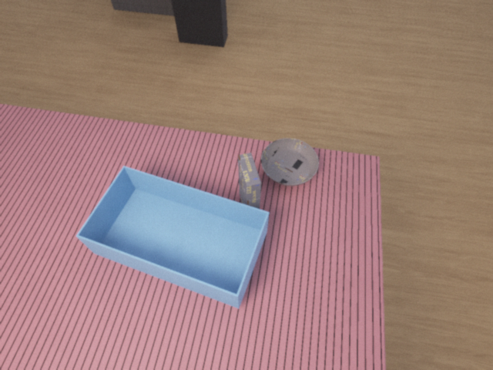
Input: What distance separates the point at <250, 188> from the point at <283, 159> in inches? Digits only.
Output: 6.9
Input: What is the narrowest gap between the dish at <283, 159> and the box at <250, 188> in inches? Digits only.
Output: 1.4
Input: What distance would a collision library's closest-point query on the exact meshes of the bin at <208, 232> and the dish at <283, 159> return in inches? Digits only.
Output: 3.3
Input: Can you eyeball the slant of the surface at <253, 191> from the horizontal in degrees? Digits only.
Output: 90
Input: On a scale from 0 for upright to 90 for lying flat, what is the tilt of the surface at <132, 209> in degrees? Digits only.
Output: 90
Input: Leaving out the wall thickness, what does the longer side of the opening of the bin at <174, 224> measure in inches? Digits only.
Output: 9.6
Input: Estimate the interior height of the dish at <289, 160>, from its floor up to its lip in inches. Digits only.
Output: 0.8
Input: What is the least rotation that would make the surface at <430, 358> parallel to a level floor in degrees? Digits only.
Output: 0
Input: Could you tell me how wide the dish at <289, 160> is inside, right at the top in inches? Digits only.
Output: 4.0
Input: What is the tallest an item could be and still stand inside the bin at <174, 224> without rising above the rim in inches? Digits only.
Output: 2.6
